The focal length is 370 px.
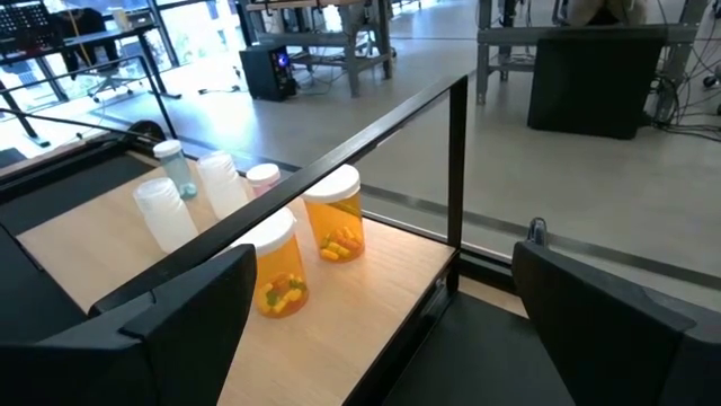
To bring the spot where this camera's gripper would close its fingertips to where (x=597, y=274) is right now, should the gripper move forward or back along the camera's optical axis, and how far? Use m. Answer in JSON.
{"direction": "back", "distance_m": 0.028}

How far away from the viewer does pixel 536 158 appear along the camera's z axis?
2.22m

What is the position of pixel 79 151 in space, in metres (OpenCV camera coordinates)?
(-0.556, -0.105, 0.722)

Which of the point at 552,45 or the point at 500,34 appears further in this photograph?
the point at 500,34

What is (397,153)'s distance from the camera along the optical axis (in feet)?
7.74

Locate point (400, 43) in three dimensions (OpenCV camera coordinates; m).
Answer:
(0.472, -1.775, 4.023)

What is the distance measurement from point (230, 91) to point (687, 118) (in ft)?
13.08

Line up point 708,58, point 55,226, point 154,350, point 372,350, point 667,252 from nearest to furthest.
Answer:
point 154,350
point 372,350
point 55,226
point 667,252
point 708,58

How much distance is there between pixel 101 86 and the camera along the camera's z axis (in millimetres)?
3512

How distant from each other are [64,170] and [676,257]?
199.1 cm

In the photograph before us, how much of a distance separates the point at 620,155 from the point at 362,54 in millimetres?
2429

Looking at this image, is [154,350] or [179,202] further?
[179,202]

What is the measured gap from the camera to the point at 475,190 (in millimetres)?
2005

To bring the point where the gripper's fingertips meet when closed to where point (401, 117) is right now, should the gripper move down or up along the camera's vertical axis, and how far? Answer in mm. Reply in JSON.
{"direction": "up", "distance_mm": 69}

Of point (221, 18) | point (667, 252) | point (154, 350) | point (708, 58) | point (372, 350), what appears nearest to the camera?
point (154, 350)

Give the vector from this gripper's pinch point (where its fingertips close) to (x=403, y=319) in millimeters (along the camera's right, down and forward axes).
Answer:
(20, 57, 131)

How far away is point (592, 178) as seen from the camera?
196.9cm

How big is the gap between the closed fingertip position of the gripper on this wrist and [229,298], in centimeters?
4.7

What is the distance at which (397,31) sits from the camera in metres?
4.13

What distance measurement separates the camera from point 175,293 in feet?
0.24

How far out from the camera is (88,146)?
730 mm

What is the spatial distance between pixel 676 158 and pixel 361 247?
8.260ft

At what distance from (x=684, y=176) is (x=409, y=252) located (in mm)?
2311

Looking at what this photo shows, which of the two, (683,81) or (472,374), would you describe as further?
(683,81)

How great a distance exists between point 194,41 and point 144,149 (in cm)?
394.2

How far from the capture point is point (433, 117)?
9.181 feet

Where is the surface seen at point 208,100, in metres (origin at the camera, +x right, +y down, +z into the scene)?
(-1.570, -1.088, 3.836)
